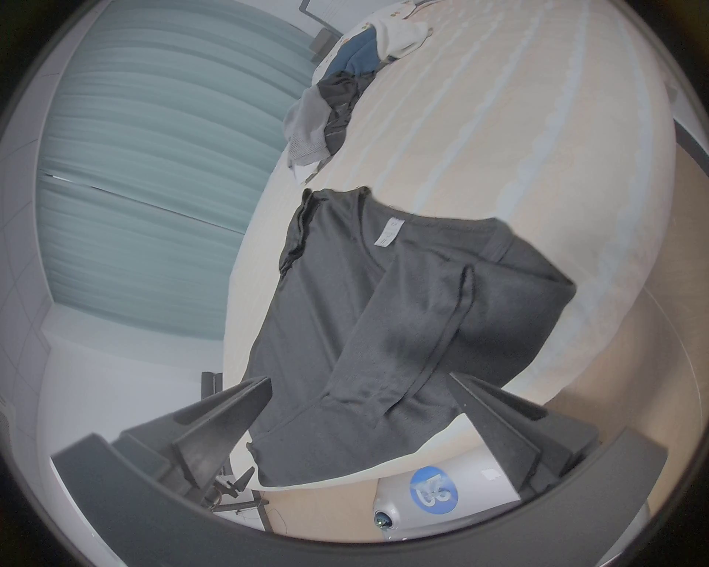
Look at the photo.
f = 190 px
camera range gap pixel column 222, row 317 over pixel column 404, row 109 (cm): 186.6
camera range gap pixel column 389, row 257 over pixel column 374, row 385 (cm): 3.8
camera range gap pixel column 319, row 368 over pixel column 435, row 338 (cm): 10.4
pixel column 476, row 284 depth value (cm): 11.0
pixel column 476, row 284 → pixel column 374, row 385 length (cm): 11.0
